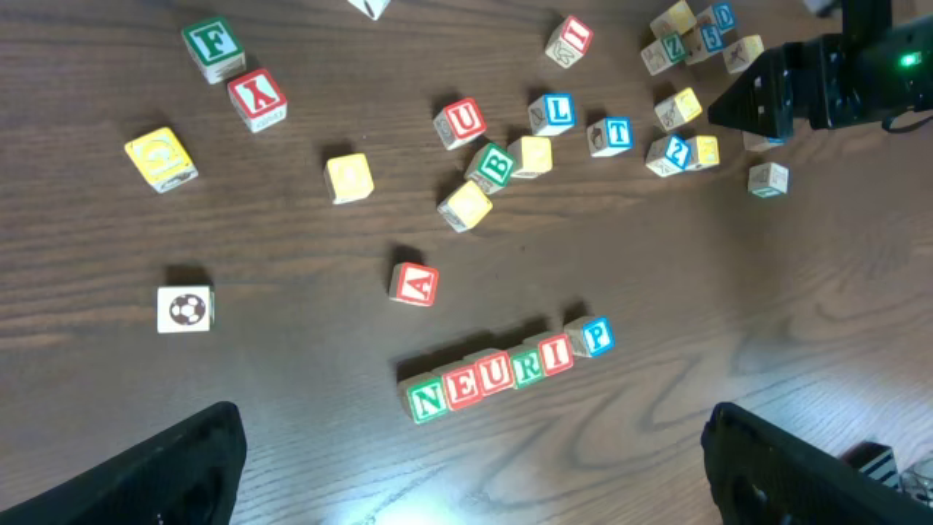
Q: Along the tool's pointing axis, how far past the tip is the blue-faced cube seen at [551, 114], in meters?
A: 0.381 meters
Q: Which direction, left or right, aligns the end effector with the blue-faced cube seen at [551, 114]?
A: right
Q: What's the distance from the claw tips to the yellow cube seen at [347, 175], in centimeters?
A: 30.2 centimeters
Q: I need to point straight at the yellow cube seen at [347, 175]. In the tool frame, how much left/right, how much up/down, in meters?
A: left by 0.094 meters, down by 0.028 meters
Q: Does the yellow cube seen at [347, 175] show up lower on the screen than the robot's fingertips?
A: no
